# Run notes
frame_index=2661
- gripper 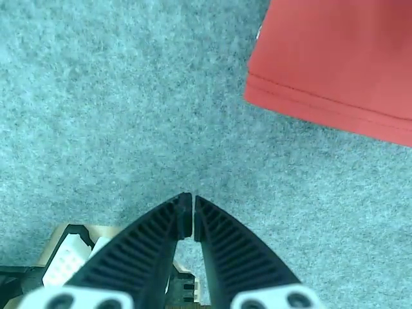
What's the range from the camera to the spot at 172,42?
About 193 mm

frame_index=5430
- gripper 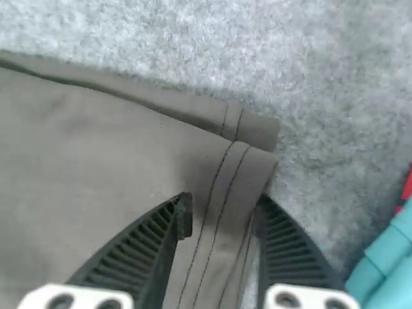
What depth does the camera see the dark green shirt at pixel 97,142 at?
About 147 mm

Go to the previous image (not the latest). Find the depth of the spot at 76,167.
About 230 mm

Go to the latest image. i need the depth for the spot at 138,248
About 97 mm

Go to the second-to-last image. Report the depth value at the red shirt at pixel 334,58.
About 188 mm

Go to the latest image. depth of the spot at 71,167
About 150 mm

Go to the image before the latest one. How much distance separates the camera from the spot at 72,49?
About 196 mm

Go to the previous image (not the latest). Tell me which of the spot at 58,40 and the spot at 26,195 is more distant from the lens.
The spot at 26,195

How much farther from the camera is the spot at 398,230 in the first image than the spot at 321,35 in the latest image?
99 mm

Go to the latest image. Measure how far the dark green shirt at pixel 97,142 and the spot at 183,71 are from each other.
About 58 mm

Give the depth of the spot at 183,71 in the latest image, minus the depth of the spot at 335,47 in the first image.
-29 mm

